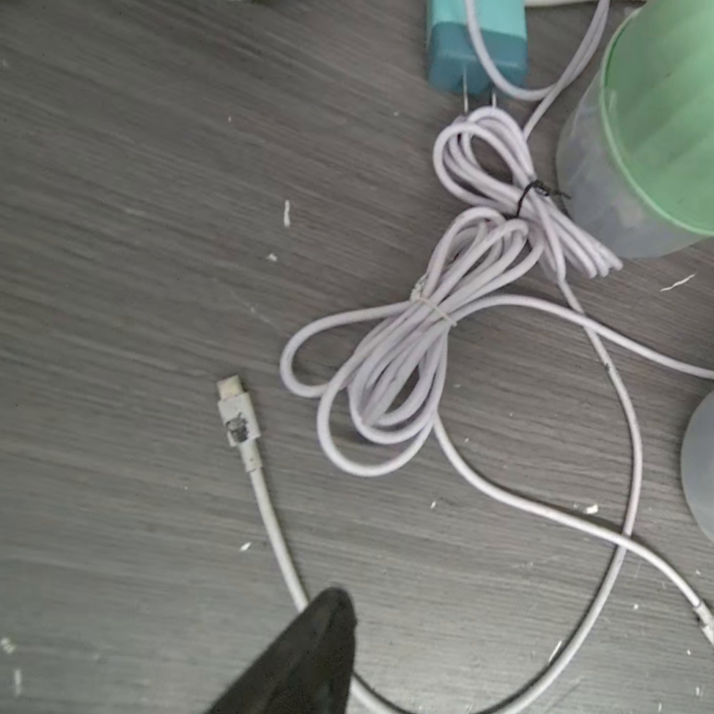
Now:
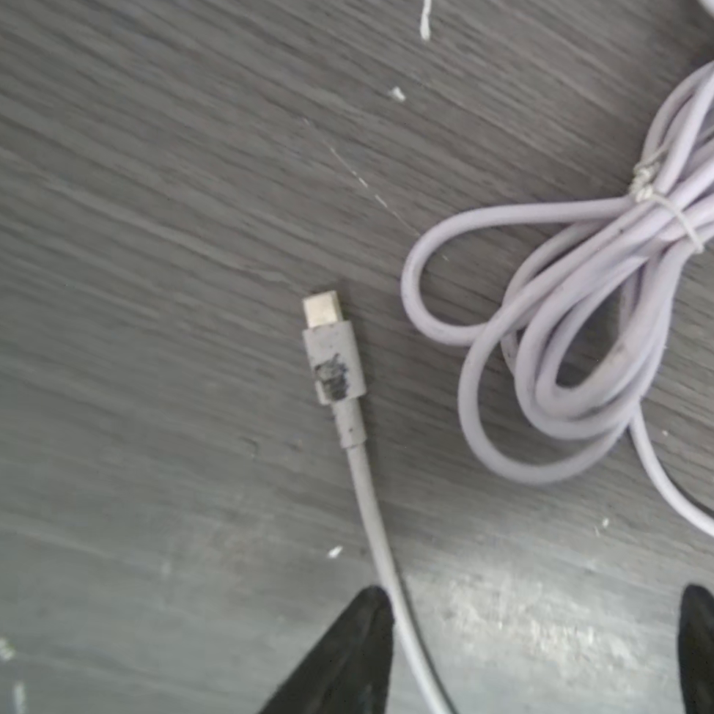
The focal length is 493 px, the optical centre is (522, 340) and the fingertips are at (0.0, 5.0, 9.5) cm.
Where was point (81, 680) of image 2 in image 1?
[62, 661]
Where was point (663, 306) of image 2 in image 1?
[437, 358]
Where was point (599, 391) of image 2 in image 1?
[406, 412]
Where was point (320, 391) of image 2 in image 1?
[230, 438]
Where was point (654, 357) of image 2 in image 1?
[438, 387]
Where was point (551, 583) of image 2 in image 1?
[400, 551]
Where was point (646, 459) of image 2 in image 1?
[449, 455]
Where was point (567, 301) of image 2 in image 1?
[376, 362]
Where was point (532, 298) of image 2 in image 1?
[355, 363]
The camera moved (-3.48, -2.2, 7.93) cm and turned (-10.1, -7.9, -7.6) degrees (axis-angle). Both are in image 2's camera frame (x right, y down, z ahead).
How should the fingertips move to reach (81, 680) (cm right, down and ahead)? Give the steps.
Same point in image 1: (62, 661)
Lens distortion: small
Corrected for the turn = (62, 661) rotated by (10.1, 7.9, 7.6) degrees = (178, 477)
Shift in y = 477 - 680 = -203 px
Pixels from centre = 477 - 340 = 137 px
Depth = (focal length * move down - pixels from centre * move ahead) / shift = (493 * (-2.2) - 137 * 7.93) / (-203) = (-1084.6 - 1086.41) / (-203) = -2171.01 / (-203) = 10.7 cm
Right of the camera: about -9.6 cm
Down from the camera: about 6.9 cm
Offset = (right, down, depth) - fingertips = (-9.6, 6.9, 10.7) - (0.0, 5.0, 9.5) = (-9.6, 1.9, 1.2) cm
Would the fingertips close on that exact spot? no
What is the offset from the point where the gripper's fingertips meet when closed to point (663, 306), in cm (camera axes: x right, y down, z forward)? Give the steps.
Same point in image 1: (437, 358)
Lens distortion: small
Corrected for the turn = (437, 358) rotated by (10.1, 7.9, 7.6) degrees = (509, 264)
Shift in x = 509 - 663 = -154 px
Pixels from centre = 509 - 522 = -13 px
Depth = (focal length * move right - pixels from centre * move ahead) / shift = (493 * (-3.48) - (-13) * 7.93) / (-154) = (-1715.64 - (-103.09)) / (-154) = -1612.55 / (-154) = 10.5 cm
Right of the camera = (x - centre x) * depth / focal length = (663 - 522) * 10.5 / 493 = 3.0 cm
Down from the camera = (y - centre y) * depth / focal length = (306 - 340) * 10.5 / 493 = -0.7 cm
Offset = (right, down, depth) - fingertips = (3.0, -0.7, 10.5) - (0.0, 5.0, 9.5) = (3.0, -5.7, 1.0) cm
Would the fingertips close on that exact spot? no
